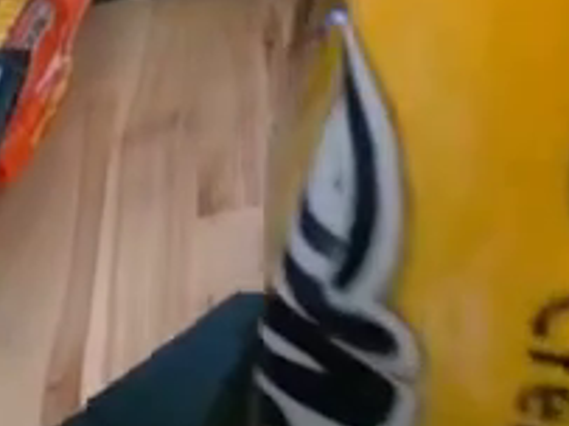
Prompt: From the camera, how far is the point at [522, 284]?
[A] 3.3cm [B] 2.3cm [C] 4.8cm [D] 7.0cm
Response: [D] 7.0cm

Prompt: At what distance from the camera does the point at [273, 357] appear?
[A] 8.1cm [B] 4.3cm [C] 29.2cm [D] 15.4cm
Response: [A] 8.1cm

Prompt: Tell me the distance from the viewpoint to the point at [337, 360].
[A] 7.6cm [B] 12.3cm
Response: [A] 7.6cm

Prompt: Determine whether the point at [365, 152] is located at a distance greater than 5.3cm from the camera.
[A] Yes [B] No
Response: [A] Yes

